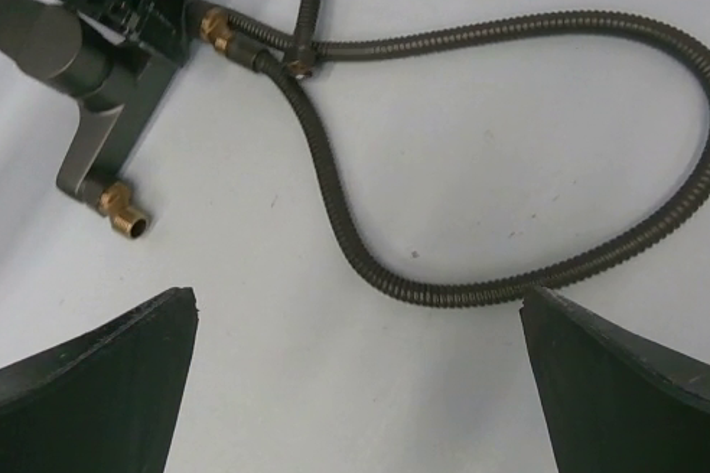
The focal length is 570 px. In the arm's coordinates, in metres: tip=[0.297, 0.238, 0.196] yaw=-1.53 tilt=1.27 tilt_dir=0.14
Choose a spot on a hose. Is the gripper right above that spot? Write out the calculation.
Hose: pixel (256, 36)
Spot straight below the gripper: (470, 377)
Gap right in the picture ≈ -0.129 m
Gap up in the picture ≈ 0.240 m
Picture right, in the arm's axes = (cos(yaw), sin(yaw)) = (cos(-1.53), sin(-1.53)) = (0.041, -0.999)
Picture up, in the arm's axes = (-sin(yaw), cos(yaw)) = (0.999, 0.041)
Move = gap right × picture right + gap up × picture up = -0.129 × (0.041, -0.999) + 0.240 × (0.999, 0.041) = (0.234, 0.139) m
Target = tip + move = (0.297, 0.238) + (0.234, 0.139) = (0.531, 0.377) m
Length of the move = √(0.234² + 0.139²) = 0.272 m
Lined up (within 0.02 m)? 0.272 ≥ 0.02, so no
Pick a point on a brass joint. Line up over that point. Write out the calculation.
Brass joint: pixel (130, 221)
Spot straight below the gripper: (470, 377)
Gap right in the picture ≈ -0.223 m
Gap up in the picture ≈ 0.112 m
Picture right, in the arm's axes = (cos(yaw), sin(yaw)) = (cos(-1.53), sin(-1.53)) = (0.041, -0.999)
Picture up, in the arm's axes = (-sin(yaw), cos(yaw)) = (0.999, 0.041)
Move = gap right × picture right + gap up × picture up = -0.223 × (0.041, -0.999) + 0.112 × (0.999, 0.041) = (0.103, 0.227) m
Target = tip + move = (0.297, 0.238) + (0.103, 0.227) = (0.400, 0.465) m
Length of the move = √(0.103² + 0.227²) = 0.249 m
Lined up before moving (within 0.02 m)? 0.249 ≥ 0.02, so no
